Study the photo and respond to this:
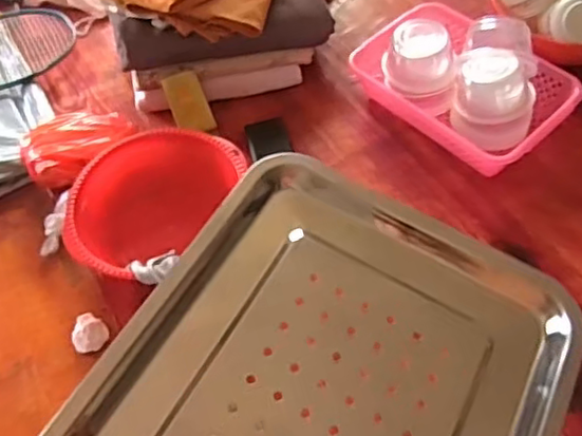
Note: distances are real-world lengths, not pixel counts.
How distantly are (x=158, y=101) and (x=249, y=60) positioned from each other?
6.13 inches

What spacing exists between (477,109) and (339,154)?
210mm

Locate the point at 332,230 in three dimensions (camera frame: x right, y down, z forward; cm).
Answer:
(3.0, 0.8, 50.8)

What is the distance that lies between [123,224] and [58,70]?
0.394 metres

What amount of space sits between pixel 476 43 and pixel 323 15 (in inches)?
9.77

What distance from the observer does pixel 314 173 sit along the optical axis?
0.511 m

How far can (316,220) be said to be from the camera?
0.513 m

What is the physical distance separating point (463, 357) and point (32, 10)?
111.2cm

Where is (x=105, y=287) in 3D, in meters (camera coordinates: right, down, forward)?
(-0.248, 0.091, 0.937)

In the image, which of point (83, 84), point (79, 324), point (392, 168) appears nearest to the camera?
point (79, 324)

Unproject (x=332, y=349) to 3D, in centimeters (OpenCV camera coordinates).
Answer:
(2.7, 8.5, 46.4)

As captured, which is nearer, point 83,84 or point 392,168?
point 392,168

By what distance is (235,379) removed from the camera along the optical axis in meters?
0.450

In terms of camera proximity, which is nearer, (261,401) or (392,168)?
(261,401)

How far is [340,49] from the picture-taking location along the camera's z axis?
116.7 centimetres

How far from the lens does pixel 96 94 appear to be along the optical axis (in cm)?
114.5

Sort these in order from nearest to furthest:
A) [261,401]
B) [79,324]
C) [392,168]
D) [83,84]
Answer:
[261,401], [79,324], [392,168], [83,84]

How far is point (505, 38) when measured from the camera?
3.148 ft

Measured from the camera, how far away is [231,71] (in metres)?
1.061

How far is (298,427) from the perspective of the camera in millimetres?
436

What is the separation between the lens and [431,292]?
490 mm

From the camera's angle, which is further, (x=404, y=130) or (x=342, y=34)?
(x=342, y=34)

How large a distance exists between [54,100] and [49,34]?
0.547 feet
